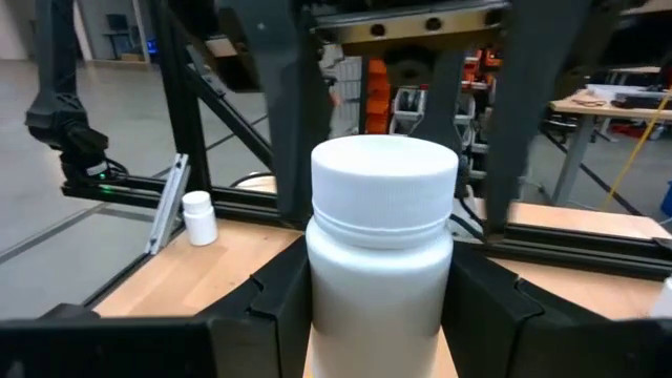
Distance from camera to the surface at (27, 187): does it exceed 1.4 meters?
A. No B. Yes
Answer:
B.
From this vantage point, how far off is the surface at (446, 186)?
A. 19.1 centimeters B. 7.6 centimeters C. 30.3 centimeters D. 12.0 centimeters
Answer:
B.
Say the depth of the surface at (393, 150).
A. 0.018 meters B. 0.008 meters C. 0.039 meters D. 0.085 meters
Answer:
D.
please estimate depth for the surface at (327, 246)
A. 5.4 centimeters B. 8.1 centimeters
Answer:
B.
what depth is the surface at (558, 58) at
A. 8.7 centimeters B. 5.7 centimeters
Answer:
A.
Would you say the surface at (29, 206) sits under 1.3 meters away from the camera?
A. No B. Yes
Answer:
A.
